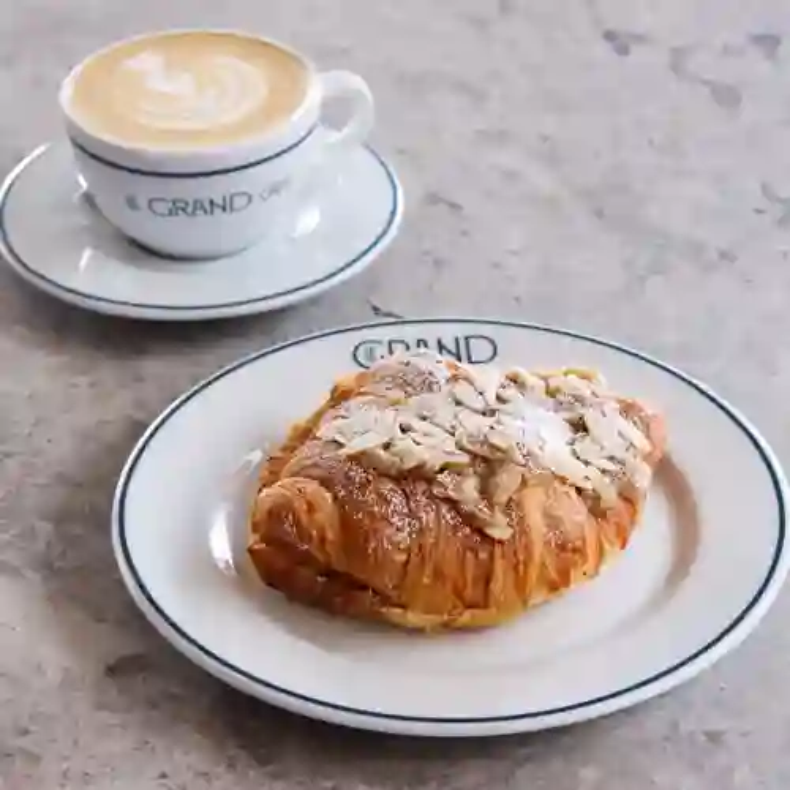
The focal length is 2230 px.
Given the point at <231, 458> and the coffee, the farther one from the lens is the coffee.
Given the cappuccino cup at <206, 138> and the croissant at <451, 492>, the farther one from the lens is the cappuccino cup.
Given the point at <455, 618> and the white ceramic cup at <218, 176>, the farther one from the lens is the white ceramic cup at <218, 176>.
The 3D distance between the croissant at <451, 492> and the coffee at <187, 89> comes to 25 cm.
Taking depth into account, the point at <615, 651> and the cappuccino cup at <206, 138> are 27 cm apart.
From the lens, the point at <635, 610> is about 71 cm away.
